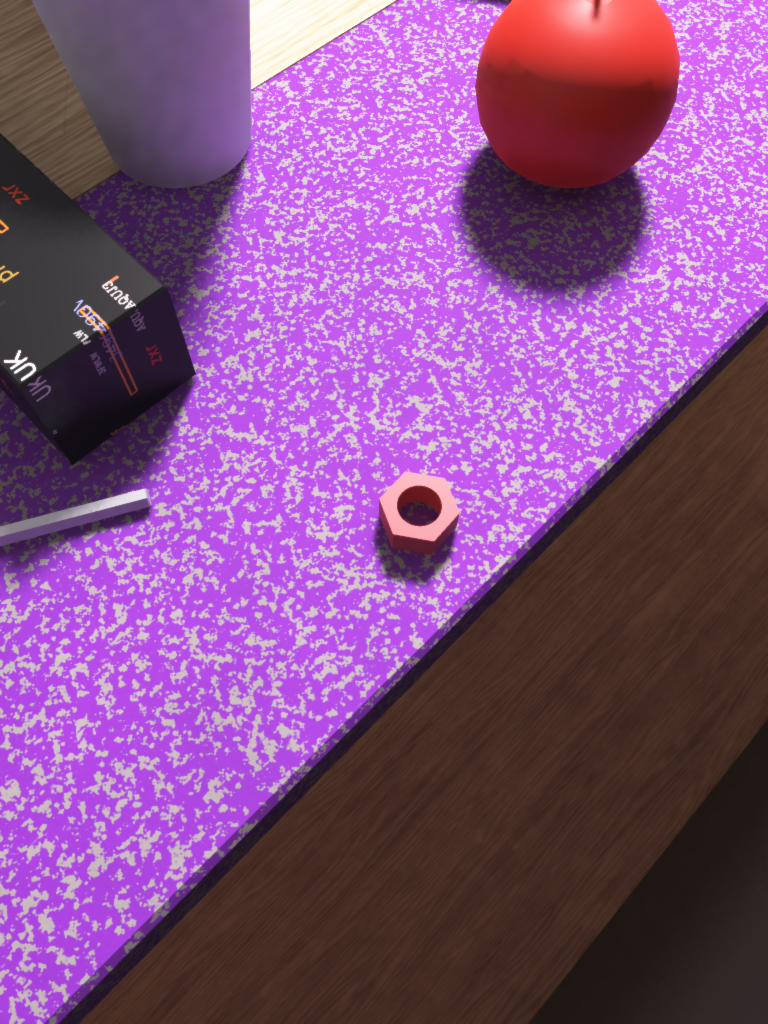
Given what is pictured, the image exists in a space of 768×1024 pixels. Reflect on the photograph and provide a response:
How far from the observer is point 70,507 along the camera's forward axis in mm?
238

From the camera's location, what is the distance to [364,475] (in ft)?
0.798

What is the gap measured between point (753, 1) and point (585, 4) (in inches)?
5.54

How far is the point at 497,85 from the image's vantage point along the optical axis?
10.08 inches

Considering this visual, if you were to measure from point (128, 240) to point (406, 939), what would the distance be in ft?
2.349

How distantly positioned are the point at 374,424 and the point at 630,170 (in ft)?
0.451

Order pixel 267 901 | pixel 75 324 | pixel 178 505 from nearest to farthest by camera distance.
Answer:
1. pixel 75 324
2. pixel 178 505
3. pixel 267 901

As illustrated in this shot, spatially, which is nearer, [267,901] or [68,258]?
[68,258]

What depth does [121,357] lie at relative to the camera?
0.225 m

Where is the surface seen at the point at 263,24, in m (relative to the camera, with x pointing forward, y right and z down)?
(0.324, -0.046, -0.188)

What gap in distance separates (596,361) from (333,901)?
2.272ft

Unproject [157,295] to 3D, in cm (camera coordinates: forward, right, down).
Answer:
(21.8, -5.9, -5.6)

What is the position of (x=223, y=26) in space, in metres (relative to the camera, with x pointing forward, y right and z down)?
(0.241, -0.046, -0.140)

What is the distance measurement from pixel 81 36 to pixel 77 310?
0.082m

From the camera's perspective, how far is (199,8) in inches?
9.05

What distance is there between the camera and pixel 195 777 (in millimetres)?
207

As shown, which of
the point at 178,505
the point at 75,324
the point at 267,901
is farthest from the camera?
the point at 267,901

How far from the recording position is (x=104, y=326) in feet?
0.699

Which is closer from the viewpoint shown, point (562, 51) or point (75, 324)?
point (75, 324)

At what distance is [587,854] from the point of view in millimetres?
822

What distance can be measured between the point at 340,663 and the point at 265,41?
243 millimetres

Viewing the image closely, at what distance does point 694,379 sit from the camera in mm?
260
